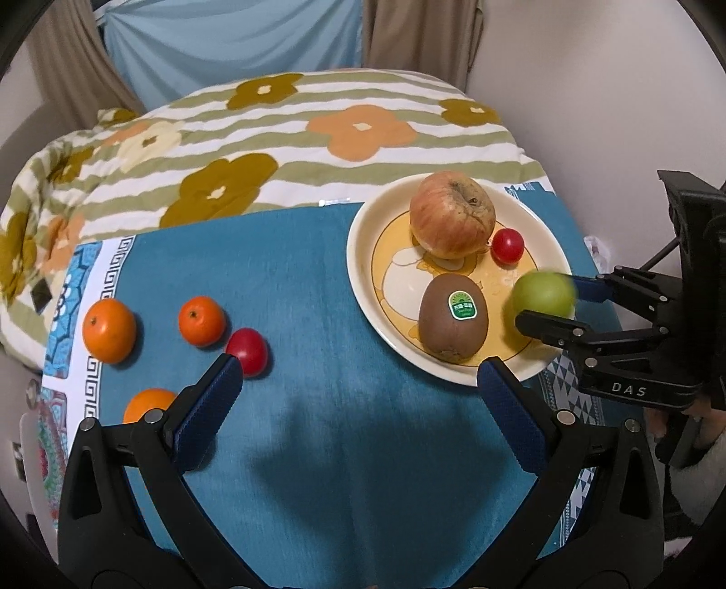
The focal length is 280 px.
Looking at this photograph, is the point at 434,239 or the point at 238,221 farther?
the point at 238,221

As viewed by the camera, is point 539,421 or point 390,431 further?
point 390,431

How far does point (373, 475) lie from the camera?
0.496 ft

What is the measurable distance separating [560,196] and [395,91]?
66.3 centimetres

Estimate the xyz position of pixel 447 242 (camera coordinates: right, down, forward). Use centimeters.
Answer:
(6.3, -2.6, 19.7)

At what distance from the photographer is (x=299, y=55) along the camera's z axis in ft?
3.378

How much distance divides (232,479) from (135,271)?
8.82 inches

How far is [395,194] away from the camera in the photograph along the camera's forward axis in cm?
24.4

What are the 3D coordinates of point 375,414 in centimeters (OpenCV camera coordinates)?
(0.9, 9.3, 17.4)

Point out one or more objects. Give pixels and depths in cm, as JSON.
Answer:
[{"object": "blue cloth", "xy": [317, 281], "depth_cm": 22.7}]

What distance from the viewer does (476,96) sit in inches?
40.76

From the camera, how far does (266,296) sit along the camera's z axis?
218 mm

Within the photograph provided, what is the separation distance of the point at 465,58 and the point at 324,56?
2.259 feet

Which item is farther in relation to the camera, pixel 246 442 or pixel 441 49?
pixel 441 49

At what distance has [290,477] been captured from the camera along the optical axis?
0.484ft

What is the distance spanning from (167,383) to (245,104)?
0.929 meters

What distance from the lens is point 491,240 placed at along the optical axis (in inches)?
9.84

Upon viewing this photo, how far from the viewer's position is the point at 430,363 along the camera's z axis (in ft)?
0.525
